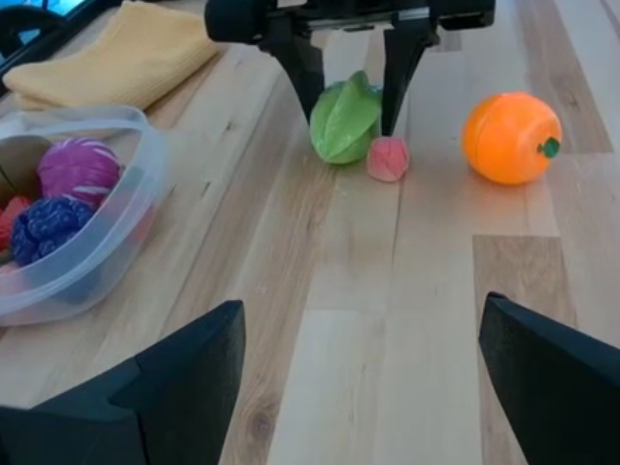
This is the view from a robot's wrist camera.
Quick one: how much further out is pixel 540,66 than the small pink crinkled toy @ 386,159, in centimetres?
8.2 cm.
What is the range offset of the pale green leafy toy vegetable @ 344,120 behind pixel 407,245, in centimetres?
4.1 cm.
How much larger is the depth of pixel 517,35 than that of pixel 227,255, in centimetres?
13.7 cm.
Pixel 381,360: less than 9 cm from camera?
No.
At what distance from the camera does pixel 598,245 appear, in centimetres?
24.7 cm.
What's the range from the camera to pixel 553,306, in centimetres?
22.7 cm.
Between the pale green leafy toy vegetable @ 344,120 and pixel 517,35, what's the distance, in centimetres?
23.4 cm.
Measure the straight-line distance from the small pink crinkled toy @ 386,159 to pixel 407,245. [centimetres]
6.4 cm.
